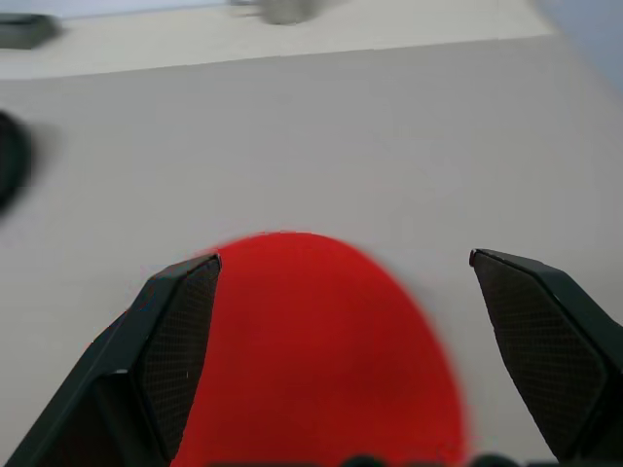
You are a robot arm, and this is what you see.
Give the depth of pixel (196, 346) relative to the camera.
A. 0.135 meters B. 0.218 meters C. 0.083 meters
C
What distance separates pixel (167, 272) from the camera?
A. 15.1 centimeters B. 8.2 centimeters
B
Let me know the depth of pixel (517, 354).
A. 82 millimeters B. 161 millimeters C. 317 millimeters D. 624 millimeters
A
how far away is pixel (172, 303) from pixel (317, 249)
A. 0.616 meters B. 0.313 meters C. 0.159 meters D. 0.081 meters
C
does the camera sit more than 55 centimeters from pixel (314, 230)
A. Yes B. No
B
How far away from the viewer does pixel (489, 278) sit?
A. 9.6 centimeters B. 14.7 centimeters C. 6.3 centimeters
A
